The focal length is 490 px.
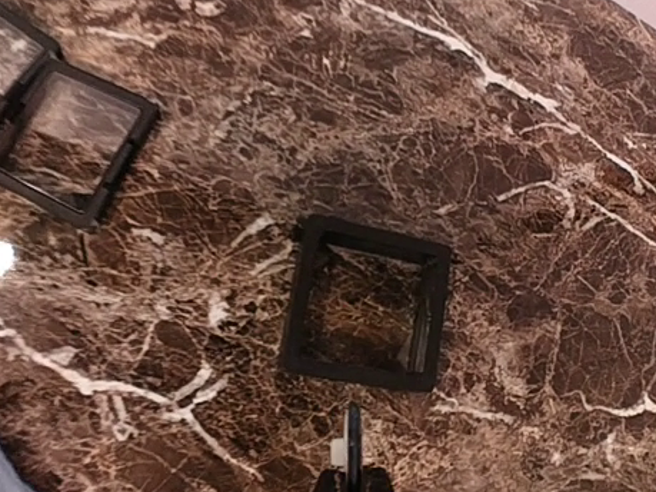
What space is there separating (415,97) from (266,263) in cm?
12.4

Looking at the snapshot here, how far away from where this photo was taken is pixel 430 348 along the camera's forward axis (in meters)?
0.214

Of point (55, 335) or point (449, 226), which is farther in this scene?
point (449, 226)

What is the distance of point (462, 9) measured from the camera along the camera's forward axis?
0.284 meters

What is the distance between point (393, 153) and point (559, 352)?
143 millimetres

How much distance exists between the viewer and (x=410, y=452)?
0.220 meters

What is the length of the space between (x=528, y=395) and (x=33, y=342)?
0.813 feet

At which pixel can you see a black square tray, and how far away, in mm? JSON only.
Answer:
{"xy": [310, 311], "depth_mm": 224}

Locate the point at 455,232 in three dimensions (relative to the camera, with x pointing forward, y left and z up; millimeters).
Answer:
(248, -66, 7)

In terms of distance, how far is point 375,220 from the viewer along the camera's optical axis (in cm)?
24.0

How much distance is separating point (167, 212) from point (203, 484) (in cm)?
12.5

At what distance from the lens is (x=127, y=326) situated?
20.5 cm

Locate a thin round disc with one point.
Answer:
(353, 432)

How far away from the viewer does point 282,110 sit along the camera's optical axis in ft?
0.794

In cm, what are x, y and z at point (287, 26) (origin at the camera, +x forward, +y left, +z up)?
(25.3, 2.3, 12.1)

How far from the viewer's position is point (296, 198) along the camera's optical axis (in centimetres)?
23.4

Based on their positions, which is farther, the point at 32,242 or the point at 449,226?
the point at 449,226

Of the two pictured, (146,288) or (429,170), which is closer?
(146,288)

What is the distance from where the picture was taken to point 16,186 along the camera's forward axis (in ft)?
0.643
